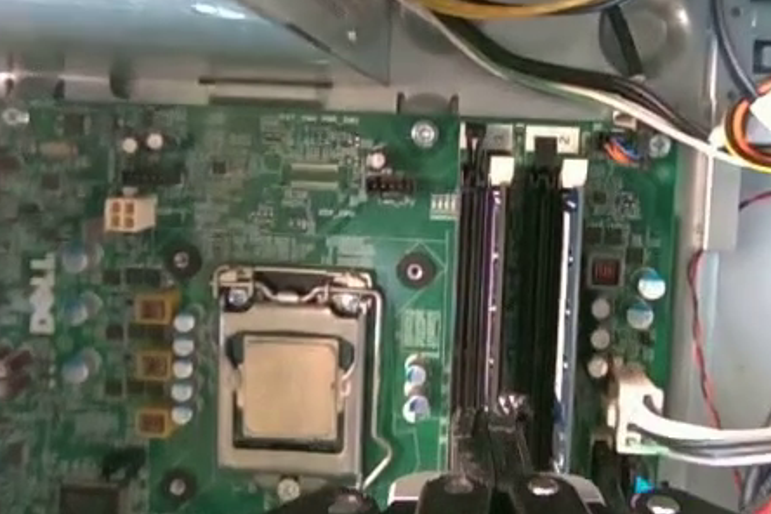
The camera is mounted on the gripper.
> Could a parallel gripper set to 80 mm close around the CPU socket at <294, 332>? (Y/N)
Y
> Find the real distance, not the image one, between the CPU socket at <294, 332> and the motherboard at <216, 311>.
27 mm
> Guess how far the motherboard at <216, 311> is from the lens.
219 mm
